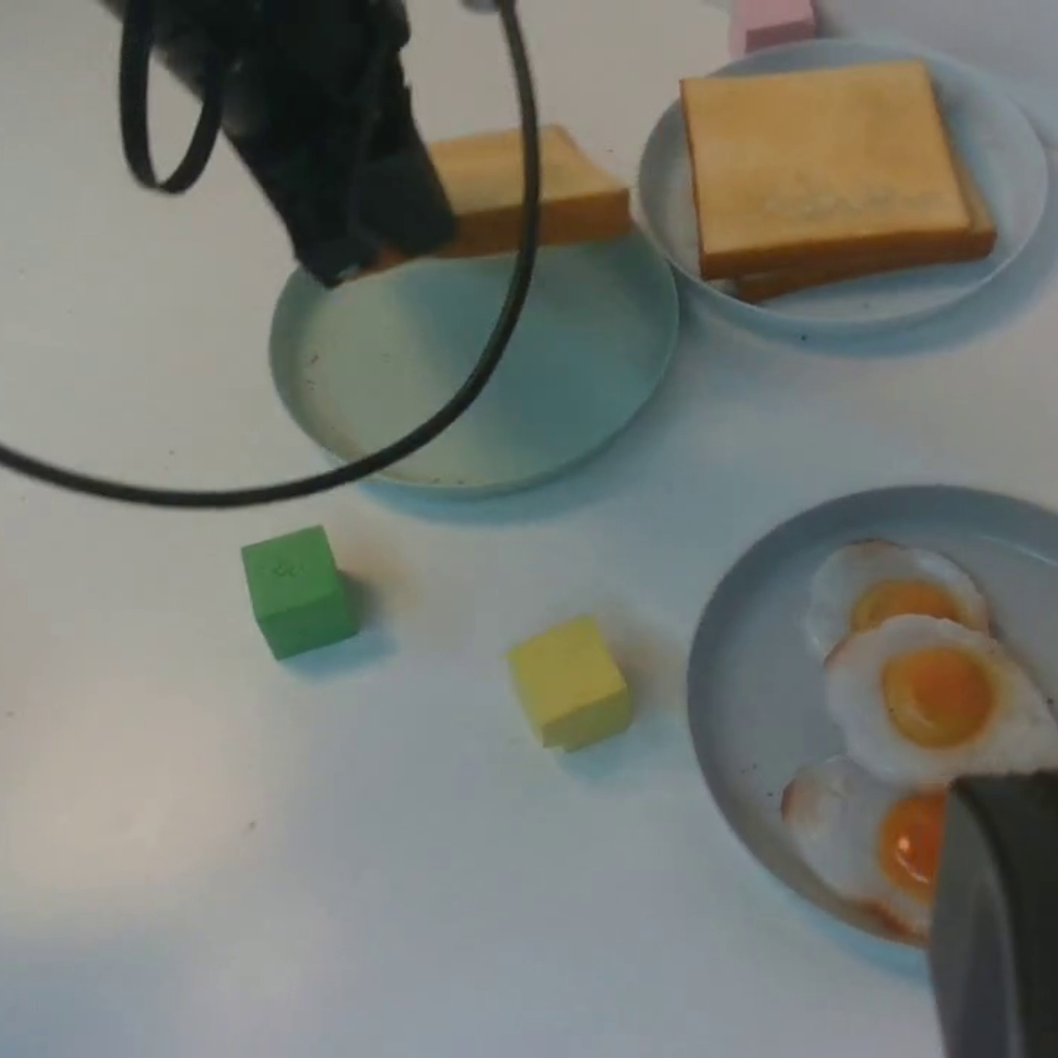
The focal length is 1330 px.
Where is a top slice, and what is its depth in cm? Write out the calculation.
Position in the image: (823, 174)
Edge pixels: (693, 180), (951, 153)
Span in pixels = sqrt((951 - 693)^2 + (180 - 153)^2) = 259 px
Real span: about 11.4 cm
Depth = focal length * real span / span in pixels = 1330 * 11.4 / 259 = 58.5 cm
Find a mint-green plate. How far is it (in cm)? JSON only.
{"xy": [379, 340], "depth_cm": 62.1}
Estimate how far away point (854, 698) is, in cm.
48.9
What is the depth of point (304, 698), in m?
0.531
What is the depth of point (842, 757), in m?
0.486
